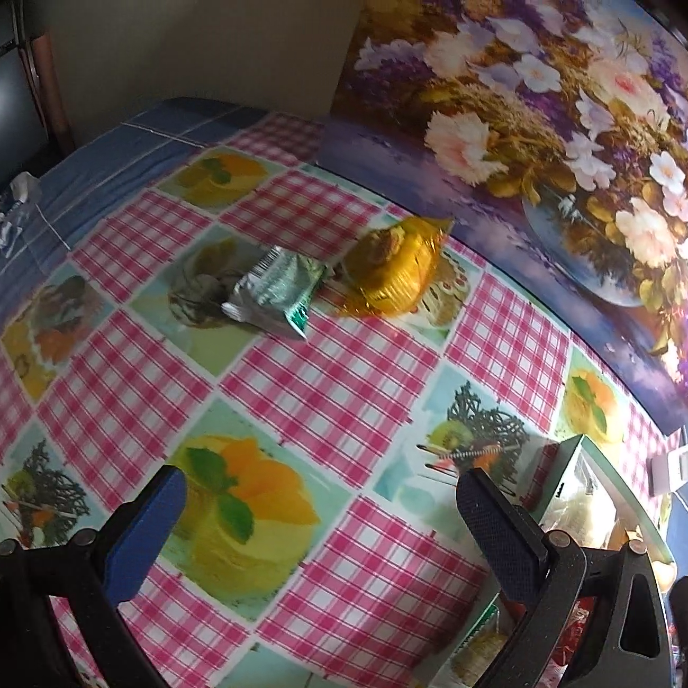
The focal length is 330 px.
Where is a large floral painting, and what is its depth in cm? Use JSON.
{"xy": [532, 159], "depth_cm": 20.1}
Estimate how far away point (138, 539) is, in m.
0.069
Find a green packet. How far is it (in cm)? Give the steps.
Position in the image: (273, 295)
Endpoints: (241, 278), (310, 301)
Span in pixels = √((310 - 241)² + (301 - 278)²) = 73 px
Real span ≈ 5.4 cm
Distance from the camera = focal length × real span / span in pixels = 330 × 5.4 / 73 = 24.4 cm
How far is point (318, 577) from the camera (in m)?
0.180
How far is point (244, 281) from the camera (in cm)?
22.7
